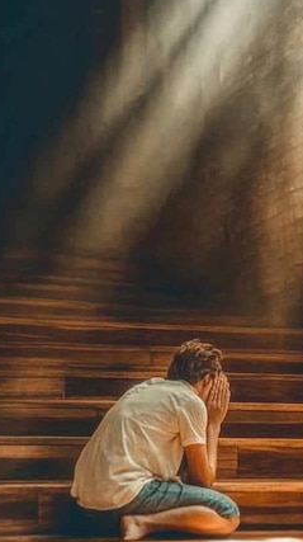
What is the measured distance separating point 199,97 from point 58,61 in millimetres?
1817

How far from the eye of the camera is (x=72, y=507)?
3543 millimetres

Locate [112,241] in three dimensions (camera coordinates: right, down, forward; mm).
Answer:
(-307, -228, 7733)

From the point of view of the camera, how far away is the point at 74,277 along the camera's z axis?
654cm

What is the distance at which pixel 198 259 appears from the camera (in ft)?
24.4

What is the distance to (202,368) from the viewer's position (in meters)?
3.55

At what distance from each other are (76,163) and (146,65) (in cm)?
103

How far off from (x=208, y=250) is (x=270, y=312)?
3.93 ft

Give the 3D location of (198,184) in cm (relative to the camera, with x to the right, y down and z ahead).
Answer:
(36, -65, 749)

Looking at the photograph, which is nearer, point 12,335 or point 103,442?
point 103,442

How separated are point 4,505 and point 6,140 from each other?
17.7 ft

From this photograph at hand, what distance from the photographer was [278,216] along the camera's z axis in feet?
20.0

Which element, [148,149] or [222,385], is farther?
[148,149]

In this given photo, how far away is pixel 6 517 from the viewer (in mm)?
3520

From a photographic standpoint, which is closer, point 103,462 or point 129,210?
point 103,462

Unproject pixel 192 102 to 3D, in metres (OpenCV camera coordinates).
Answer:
(0.32, -1.32, 7.71)

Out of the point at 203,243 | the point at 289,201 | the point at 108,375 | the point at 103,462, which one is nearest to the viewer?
the point at 103,462

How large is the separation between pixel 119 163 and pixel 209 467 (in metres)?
5.00

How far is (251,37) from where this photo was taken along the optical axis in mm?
6519

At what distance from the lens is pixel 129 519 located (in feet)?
10.9

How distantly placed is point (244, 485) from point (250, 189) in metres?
3.11

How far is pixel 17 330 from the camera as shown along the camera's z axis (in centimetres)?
485

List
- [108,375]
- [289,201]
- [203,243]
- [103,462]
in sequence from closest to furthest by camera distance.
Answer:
[103,462]
[108,375]
[289,201]
[203,243]
